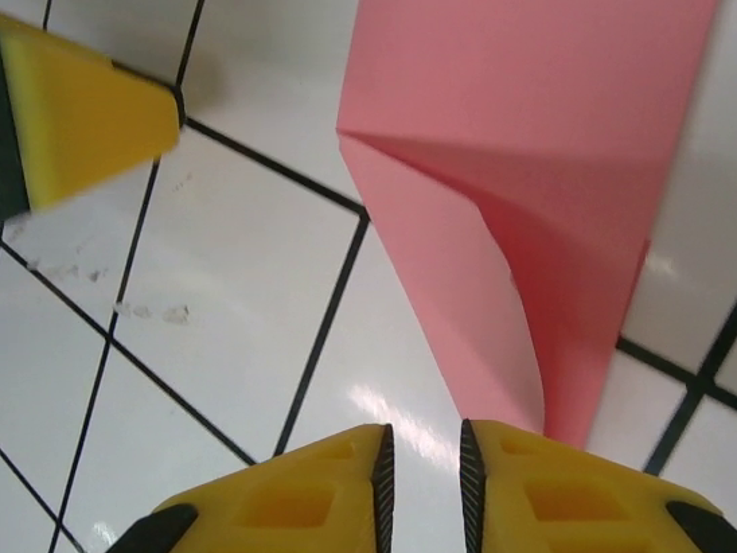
The straight-line distance between the gripper tips and the pink paper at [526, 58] is 10.0 centimetres.
